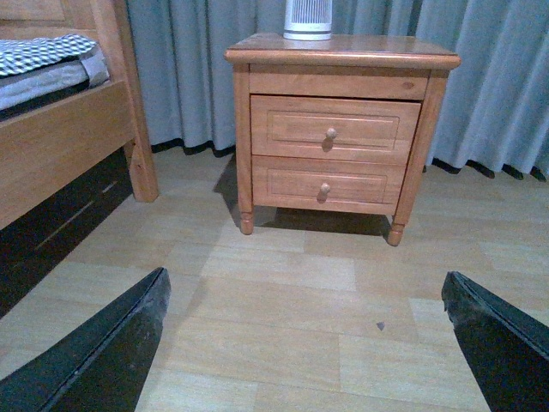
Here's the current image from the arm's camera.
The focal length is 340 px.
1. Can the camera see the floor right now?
Yes.
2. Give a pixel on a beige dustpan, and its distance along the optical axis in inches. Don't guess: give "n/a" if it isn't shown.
n/a
